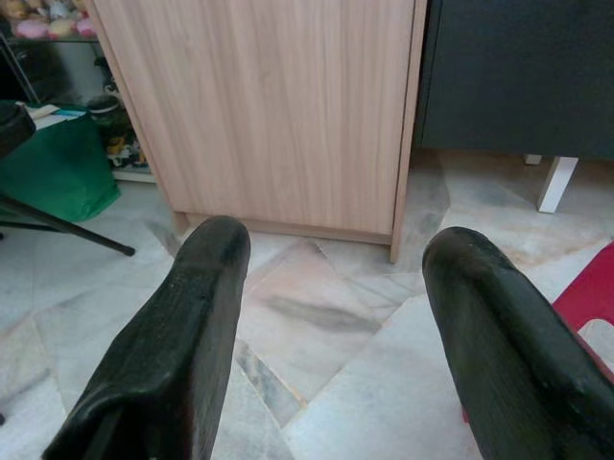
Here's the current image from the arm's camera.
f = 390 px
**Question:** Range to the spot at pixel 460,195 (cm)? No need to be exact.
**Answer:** About 111cm.

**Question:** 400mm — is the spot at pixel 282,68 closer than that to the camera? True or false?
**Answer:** False.

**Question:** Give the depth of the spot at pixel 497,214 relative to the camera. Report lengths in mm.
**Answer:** About 1035mm.

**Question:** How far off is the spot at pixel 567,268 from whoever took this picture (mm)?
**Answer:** About 875mm.

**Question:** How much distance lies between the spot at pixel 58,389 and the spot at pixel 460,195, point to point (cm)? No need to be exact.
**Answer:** About 107cm.

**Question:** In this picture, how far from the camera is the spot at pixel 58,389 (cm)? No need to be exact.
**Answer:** About 73cm.

